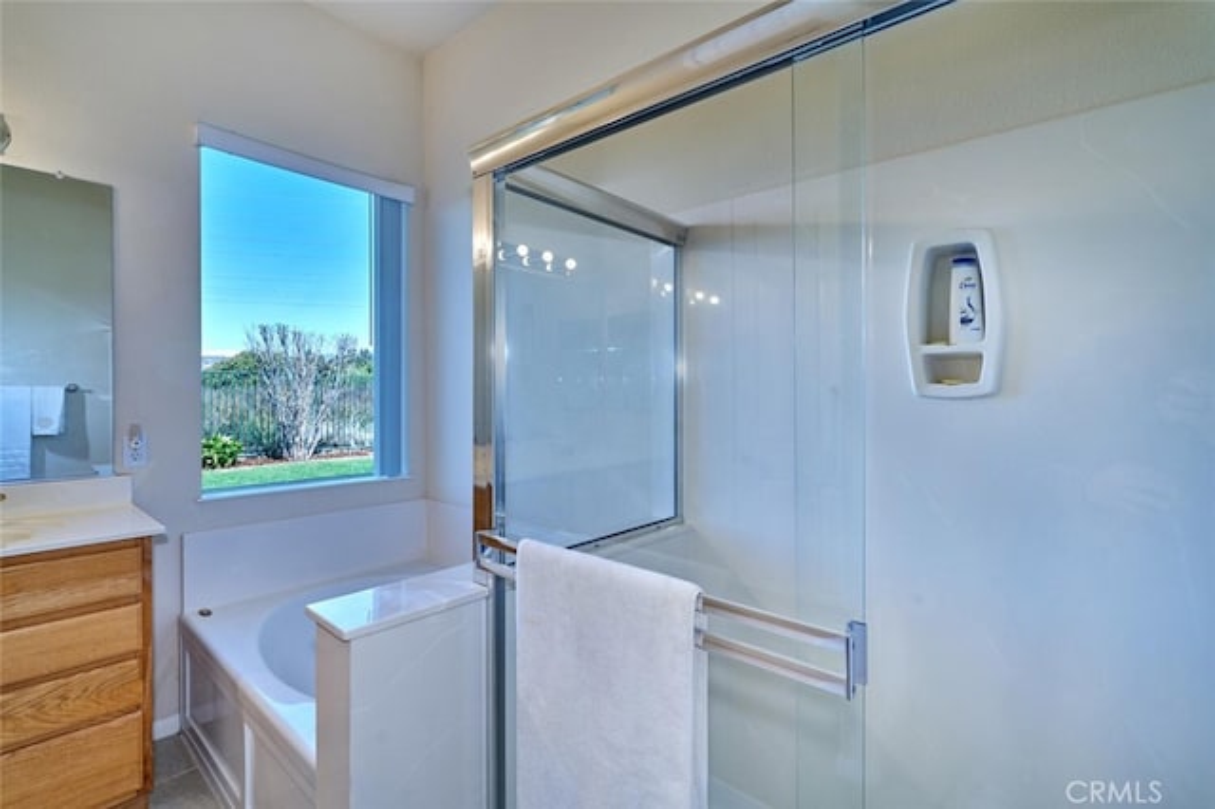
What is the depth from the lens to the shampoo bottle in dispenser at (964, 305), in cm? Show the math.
Edge pixels: (966, 255), (966, 344)
Physical size parallel to the image plane ≈ 21.0 cm
Size in the image = 344 - 255 = 89 px
Focal length ≈ 570 px
Distance from the camera = focal length · physical size / size in the image = 570 · 21.0 / 89 = 134.5 cm
